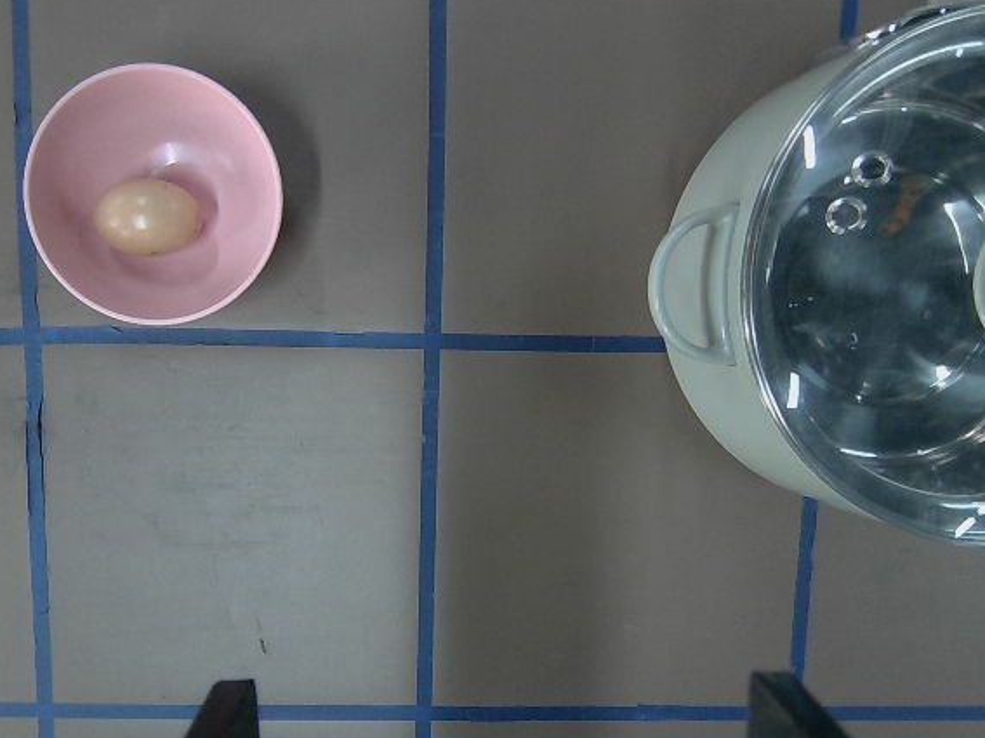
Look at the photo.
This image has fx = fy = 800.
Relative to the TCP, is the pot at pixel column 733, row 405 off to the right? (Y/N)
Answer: Y
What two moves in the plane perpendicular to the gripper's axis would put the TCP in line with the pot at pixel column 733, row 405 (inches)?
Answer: 5.3 inches right and 1.3 inches up
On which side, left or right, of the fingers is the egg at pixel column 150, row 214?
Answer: Left
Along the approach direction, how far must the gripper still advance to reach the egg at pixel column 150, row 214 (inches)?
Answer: 11.6 inches
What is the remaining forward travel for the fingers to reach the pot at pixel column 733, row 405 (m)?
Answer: 0.238 meters
